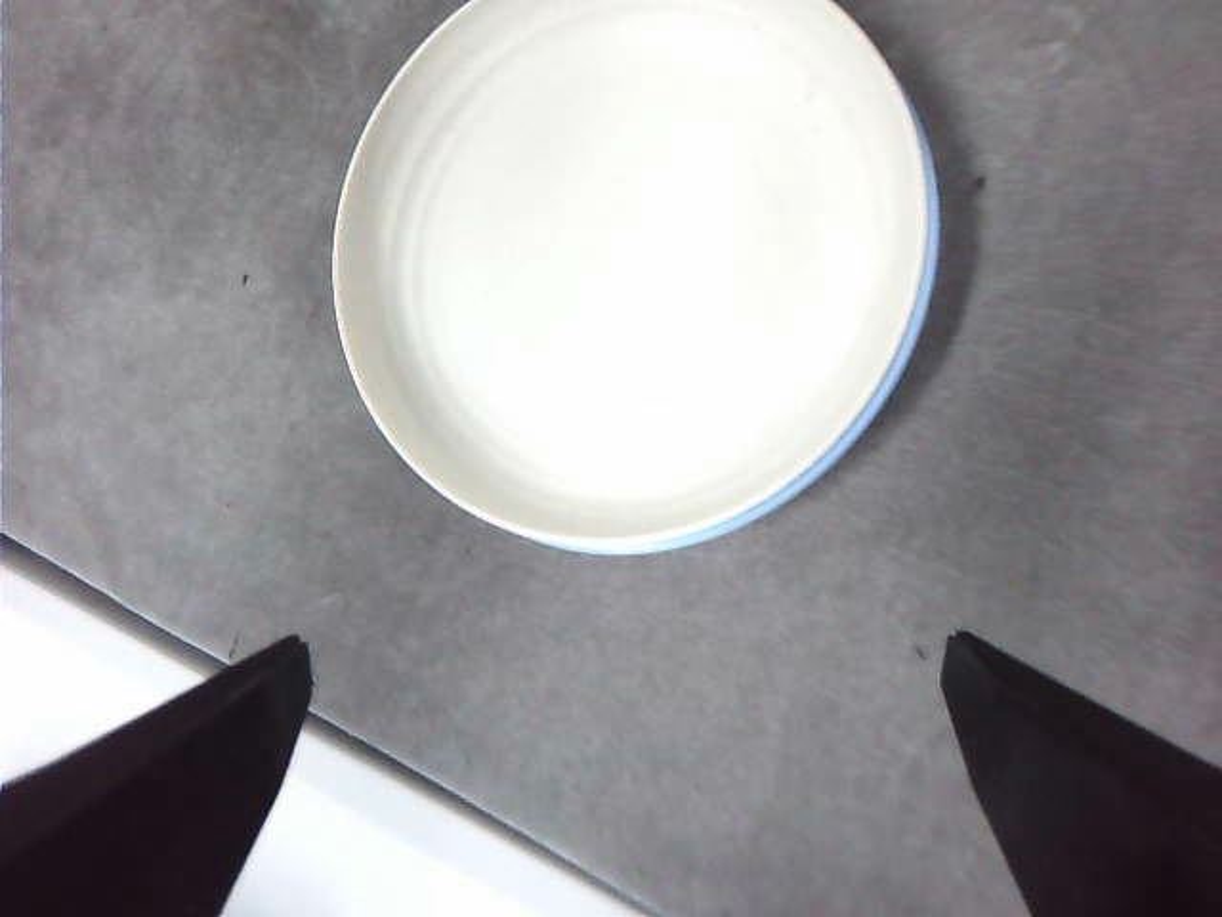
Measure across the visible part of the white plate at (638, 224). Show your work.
Real size: about 20.7 cm
Edges: (335, 276), (930, 276)
Apparent size = 930 - 335 = 595 px
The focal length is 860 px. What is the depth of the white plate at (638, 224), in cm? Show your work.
Distance from the camera = focal length * real size / apparent size = 860 * 20.7 / 595 = 29.9 cm
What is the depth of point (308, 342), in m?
0.36
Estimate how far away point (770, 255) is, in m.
0.30
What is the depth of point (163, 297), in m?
0.39
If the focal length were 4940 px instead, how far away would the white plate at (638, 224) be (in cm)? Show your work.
Distance from the camera = focal length * real size / apparent size = 4940 * 20.7 / 595 = 171.9 cm
